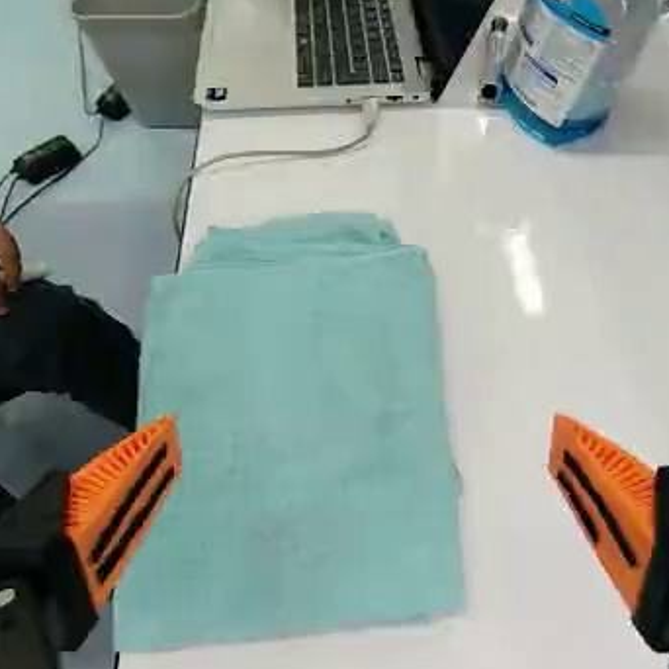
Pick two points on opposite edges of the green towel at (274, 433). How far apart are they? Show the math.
Real size ≈ 26.5 cm
Edge pixels: (254, 228), (294, 635)
Size in the image = √((294 - 254)² + (635 - 228)²) = 409 px
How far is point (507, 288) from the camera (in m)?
0.34
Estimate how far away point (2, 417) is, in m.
1.09
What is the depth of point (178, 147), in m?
1.52
